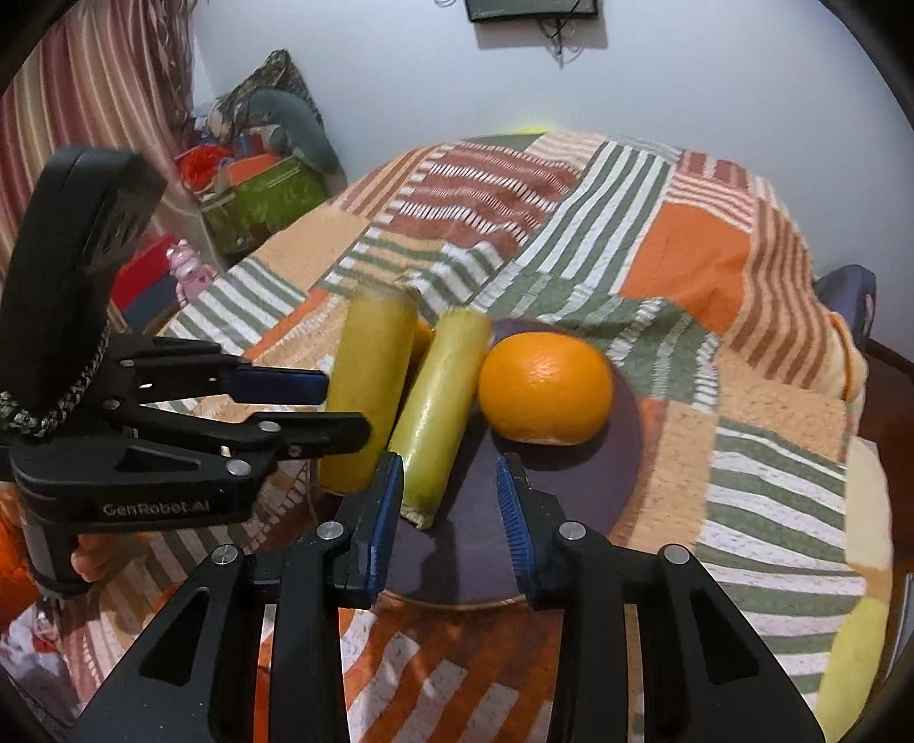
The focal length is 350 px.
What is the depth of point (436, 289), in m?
0.286
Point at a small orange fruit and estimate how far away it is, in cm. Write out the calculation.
Location: (544, 385)
Edge pixels: (541, 443), (549, 332)
Size in the image = √((549 - 541)² + (443 - 332)²) = 111 px
Physical size ≈ 5.2 cm
Distance from the camera = focal length × physical size / size in the image = 350 × 5.2 / 111 = 16.4 cm
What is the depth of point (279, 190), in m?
1.195
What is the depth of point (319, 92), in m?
1.050
